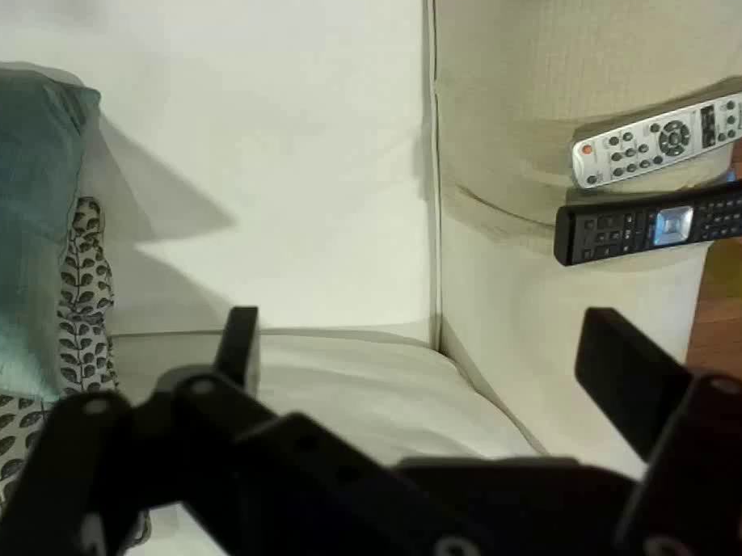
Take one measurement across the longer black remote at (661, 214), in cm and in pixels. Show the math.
Physical size ≈ 4.8 cm
Edges: (658, 194), (666, 247)
Size in the image = √((666 − 658)² + (247 − 194)²) = 54 px
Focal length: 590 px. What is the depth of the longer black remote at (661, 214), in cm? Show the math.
Depth = focal length × physical size / size in the image = 590 × 4.8 / 54 = 52.4 cm
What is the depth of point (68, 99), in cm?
65.4
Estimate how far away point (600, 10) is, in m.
0.466
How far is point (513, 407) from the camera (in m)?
0.706
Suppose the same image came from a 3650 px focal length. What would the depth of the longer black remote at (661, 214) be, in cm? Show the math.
Depth = focal length × physical size / size in the image = 3650 × 4.8 / 54 = 324.4 cm
